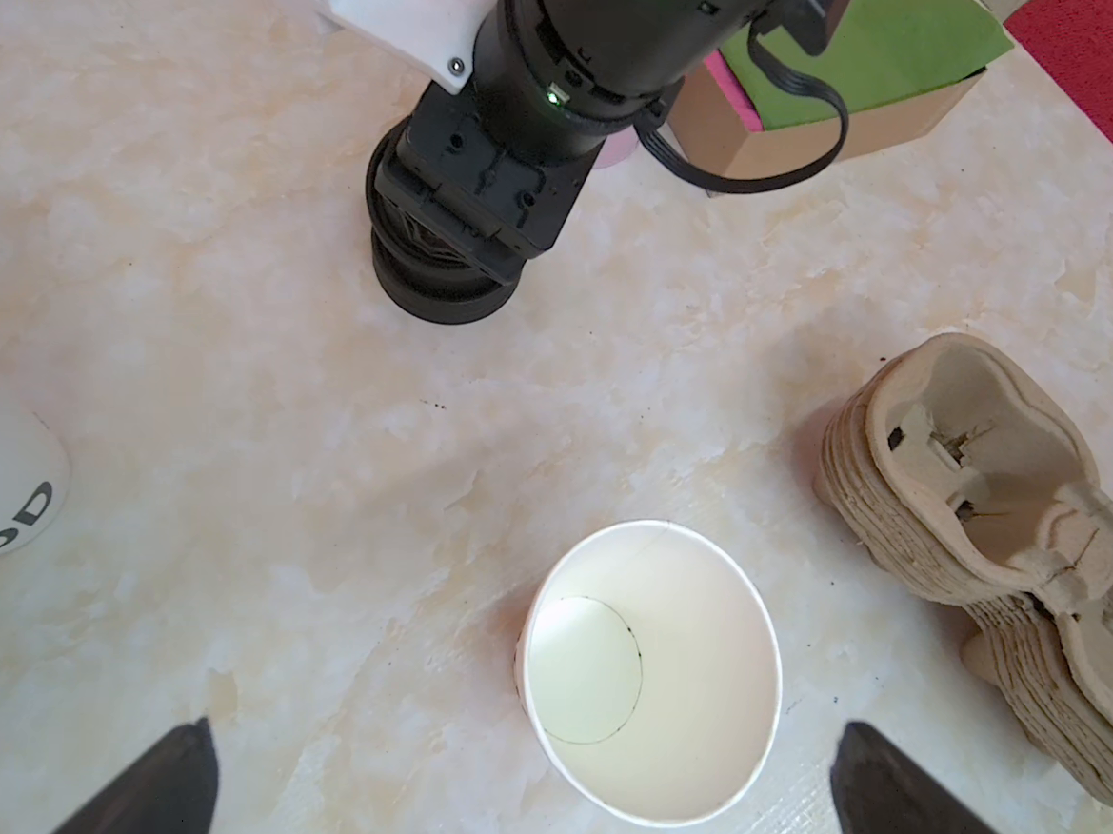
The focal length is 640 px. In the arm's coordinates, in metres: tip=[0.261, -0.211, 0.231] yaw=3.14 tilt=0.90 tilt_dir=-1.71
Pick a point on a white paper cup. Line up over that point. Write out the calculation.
White paper cup: at (646, 647)
Where the gripper would land: (443, 714)
Gap right in the image ~ 0.095 m
Gap up in the image ~ 0.027 m
Image right, in the arm's axes = (cos(yaw), sin(yaw)) = (cos(3.14), sin(3.14)) = (-1.000, 0.002)
Image up, in the arm's axes = (-sin(yaw), cos(yaw)) = (-0.002, -1.000)
Move = gap right * image right + gap up * image up = 0.095 * (-1.000, 0.002) + 0.027 * (-0.002, -1.000) = (-0.095, -0.027) m
Target = tip + move = (0.261, -0.211) + (-0.095, -0.027) = (0.166, -0.238) m
Distance to move = sqrt((-0.095)**2 + (-0.027)**2) = 0.099 m
Lined up to begin with (within 0.02 m)? 0.099 >= 0.02, so no
